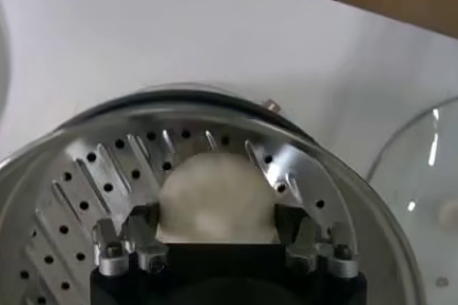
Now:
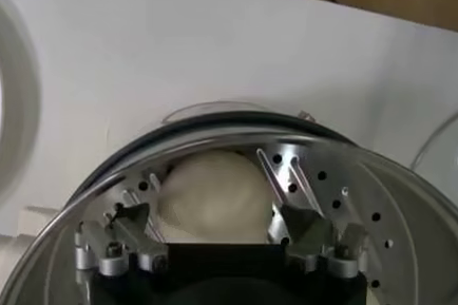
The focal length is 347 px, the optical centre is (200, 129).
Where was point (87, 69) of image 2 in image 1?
[56, 42]
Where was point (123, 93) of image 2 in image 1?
[93, 69]
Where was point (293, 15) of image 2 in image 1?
[268, 1]
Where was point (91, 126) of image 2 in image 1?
[59, 99]
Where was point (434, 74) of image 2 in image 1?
[405, 71]
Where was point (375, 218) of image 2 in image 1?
[319, 206]
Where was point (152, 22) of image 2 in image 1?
out of view
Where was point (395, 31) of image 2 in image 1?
[369, 24]
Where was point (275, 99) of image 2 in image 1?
[245, 85]
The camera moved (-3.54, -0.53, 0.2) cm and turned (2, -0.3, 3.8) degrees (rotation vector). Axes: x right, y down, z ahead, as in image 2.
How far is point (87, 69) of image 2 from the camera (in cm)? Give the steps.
Match in image 1: (56, 42)
Lens distortion: small
Without the rotation = (56, 42) rotated by (-2, 0.3, -3.8) degrees = (54, 64)
Shift in x = 54 - 87 = -33 px
Pixels from centre = 54 - 200 = -146 px
Depth = (focal length * move right - pixels from centre * move ahead) / shift = (347 * (-3.54) - (-146) * 0.2) / (-33) = (-1228.38 - (-29.2)) / (-33) = -1199.18 / (-33) = 36.3 cm
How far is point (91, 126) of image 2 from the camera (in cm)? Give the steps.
Match in image 1: (59, 99)
Lens distortion: small
Without the rotation = (59, 99) rotated by (-2, 0.3, -3.8) degrees = (60, 121)
Shift in x = 60 - 91 = -31 px
Pixels from centre = 60 - 200 = -140 px
Depth = (focal length * move right - pixels from centre * move ahead) / shift = (347 * (-3.54) - (-140) * 0.2) / (-31) = (-1228.38 - (-28)) / (-31) = -1200.38 / (-31) = 38.7 cm
